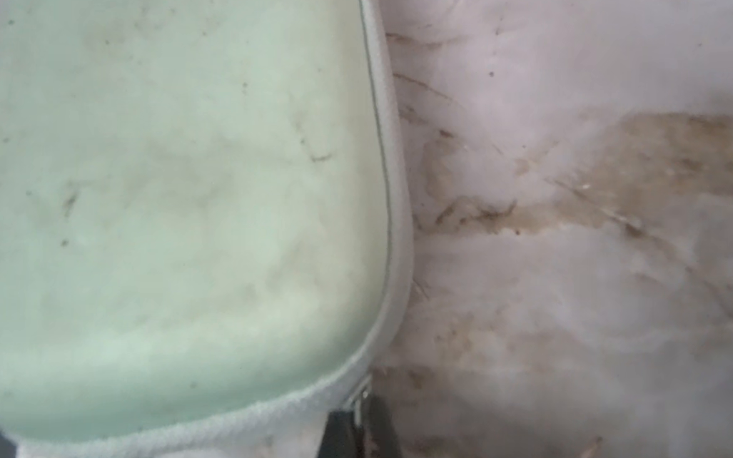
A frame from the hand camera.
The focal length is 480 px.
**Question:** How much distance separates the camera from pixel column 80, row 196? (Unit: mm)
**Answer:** 88 millimeters

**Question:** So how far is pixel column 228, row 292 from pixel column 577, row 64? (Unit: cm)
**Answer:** 10.2 centimeters

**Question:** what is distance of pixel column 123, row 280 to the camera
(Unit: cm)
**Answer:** 8.1 centimeters

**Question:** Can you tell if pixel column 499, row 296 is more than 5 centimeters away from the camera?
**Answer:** yes

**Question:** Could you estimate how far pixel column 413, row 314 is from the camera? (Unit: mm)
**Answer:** 111 millimeters

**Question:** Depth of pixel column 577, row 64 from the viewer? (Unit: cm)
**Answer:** 12.3 centimeters

